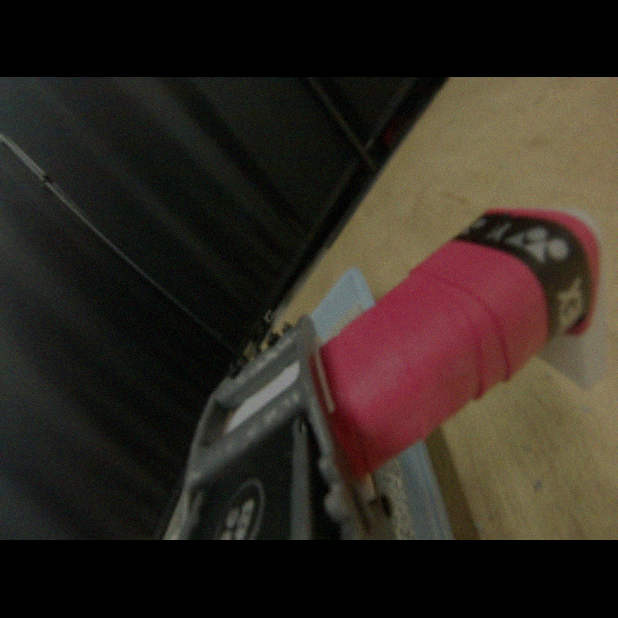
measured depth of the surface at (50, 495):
506 millimetres.
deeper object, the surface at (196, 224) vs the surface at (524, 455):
The surface at (196, 224).
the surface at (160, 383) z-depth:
641 millimetres.
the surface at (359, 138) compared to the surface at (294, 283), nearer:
The surface at (359, 138).
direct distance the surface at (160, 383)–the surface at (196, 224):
361 millimetres.
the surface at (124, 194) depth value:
612 millimetres.
